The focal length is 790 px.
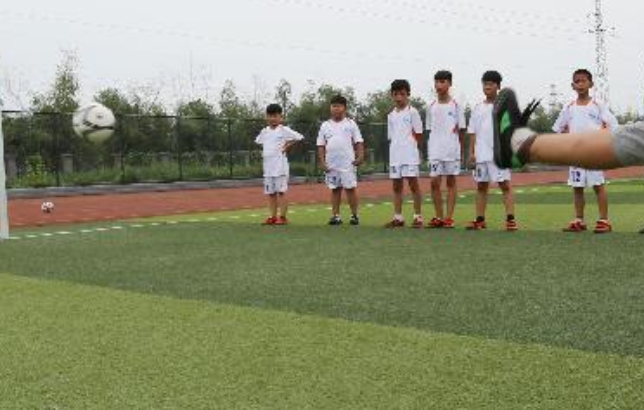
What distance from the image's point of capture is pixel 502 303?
5.02 m

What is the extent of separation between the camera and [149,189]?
86.2ft

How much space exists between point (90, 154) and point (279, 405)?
2416cm

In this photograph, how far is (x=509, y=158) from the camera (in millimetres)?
2617

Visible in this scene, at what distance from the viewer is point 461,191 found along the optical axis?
21851 millimetres

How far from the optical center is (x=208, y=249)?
8504mm

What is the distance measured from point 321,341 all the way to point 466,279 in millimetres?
2206

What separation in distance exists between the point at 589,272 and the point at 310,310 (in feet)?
8.02

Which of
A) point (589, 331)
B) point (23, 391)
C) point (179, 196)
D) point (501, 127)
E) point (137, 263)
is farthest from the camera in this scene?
point (179, 196)

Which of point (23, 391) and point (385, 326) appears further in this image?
point (385, 326)

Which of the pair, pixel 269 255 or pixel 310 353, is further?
pixel 269 255

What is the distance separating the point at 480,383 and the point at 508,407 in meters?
0.32

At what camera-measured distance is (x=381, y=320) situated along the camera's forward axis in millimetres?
4624

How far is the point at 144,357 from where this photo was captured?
3875mm

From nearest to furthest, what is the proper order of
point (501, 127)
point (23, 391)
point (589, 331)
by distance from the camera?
point (501, 127)
point (23, 391)
point (589, 331)

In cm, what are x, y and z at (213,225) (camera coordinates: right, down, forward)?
(-165, 30, 1199)

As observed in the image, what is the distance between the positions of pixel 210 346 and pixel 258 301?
125 centimetres

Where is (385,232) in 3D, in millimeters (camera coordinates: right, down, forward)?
(796, 344, 10229)

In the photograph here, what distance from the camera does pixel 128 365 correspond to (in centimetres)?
372

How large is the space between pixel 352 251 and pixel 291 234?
2243mm

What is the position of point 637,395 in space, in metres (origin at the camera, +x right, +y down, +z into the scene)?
(1.19, 0.71, 3.09)

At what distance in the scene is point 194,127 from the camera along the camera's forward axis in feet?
94.4

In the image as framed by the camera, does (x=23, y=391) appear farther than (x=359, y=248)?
No
